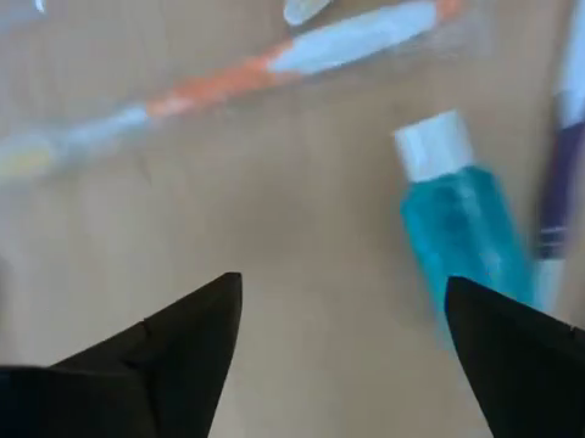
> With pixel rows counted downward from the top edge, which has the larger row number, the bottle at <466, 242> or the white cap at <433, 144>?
the bottle
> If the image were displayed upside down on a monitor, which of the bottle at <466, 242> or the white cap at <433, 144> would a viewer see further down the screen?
the white cap
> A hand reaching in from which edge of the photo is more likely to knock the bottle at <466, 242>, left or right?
right
